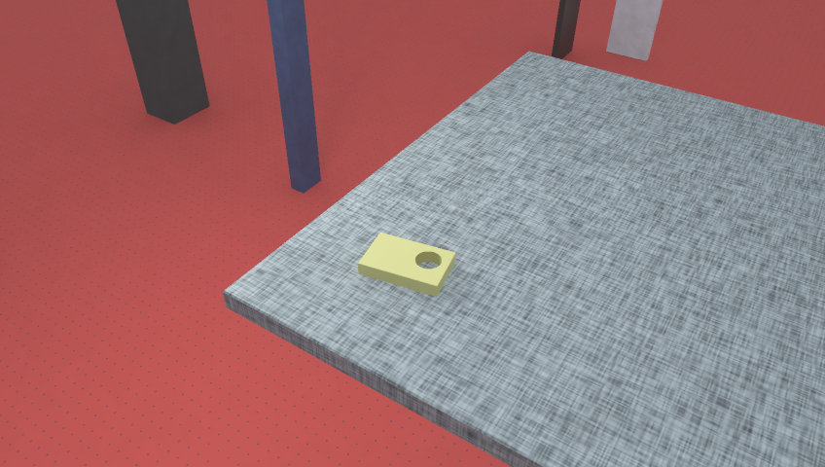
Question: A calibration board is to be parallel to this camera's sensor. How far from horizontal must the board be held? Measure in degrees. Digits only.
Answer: 51

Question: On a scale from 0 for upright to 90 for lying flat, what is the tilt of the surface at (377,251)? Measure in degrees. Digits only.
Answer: 90

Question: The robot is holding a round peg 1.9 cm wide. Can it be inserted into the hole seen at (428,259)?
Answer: Yes.

